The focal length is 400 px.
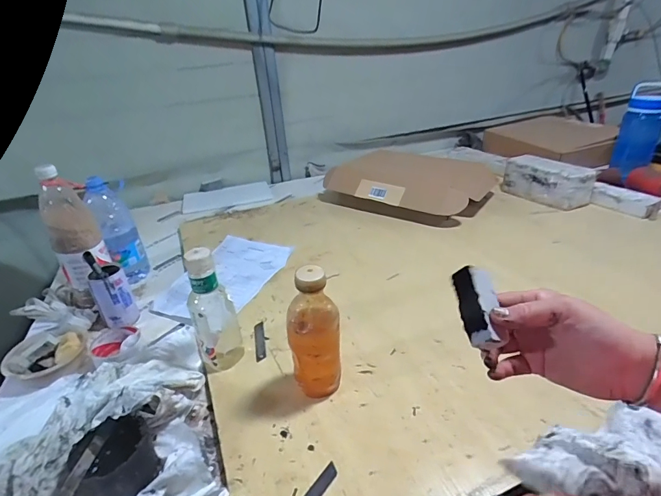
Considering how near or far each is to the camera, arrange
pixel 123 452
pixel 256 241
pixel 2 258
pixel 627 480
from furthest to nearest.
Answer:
pixel 2 258 → pixel 256 241 → pixel 123 452 → pixel 627 480

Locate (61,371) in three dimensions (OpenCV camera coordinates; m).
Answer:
(-0.461, 0.211, 0.682)

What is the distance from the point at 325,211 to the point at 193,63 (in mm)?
585

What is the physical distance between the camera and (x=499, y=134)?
4.993 ft

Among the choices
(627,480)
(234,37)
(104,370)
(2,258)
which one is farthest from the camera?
(2,258)

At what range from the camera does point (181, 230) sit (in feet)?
3.748

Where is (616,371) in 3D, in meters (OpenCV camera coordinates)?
(0.220, 0.095, 0.306)

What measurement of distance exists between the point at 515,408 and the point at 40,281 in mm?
1454

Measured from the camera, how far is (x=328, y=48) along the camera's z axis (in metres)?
1.239

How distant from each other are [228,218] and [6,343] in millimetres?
809

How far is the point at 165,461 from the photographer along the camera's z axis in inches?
20.52

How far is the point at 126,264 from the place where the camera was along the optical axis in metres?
0.896

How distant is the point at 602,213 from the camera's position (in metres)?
1.014

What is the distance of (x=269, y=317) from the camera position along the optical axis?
772mm

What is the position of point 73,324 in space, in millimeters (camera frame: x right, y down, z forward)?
(-490, 146, 761)

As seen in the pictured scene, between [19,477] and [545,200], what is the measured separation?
119.6 cm

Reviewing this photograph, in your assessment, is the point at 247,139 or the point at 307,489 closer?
the point at 307,489

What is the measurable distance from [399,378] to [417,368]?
0.036 metres

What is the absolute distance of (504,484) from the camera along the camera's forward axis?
0.462m

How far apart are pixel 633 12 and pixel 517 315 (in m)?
1.743

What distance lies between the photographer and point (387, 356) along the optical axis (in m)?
0.658

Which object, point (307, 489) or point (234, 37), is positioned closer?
point (307, 489)

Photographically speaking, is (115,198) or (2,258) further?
(2,258)
